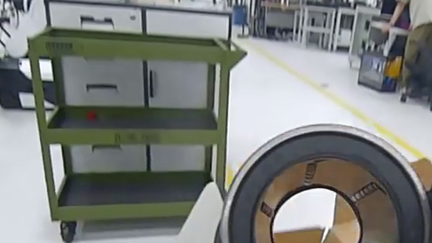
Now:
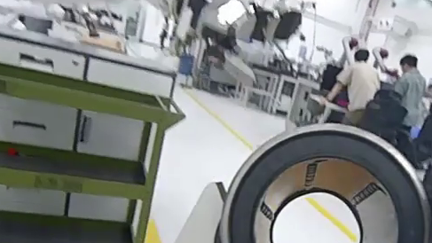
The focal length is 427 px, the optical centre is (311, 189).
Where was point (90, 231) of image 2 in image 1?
[173, 183]
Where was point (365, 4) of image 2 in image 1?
out of view
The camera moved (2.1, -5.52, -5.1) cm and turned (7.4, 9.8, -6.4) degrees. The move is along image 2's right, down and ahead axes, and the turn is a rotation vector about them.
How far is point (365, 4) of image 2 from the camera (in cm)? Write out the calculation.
In image 1: out of view, so can't triangulate
Depth ≈ 694.3 cm
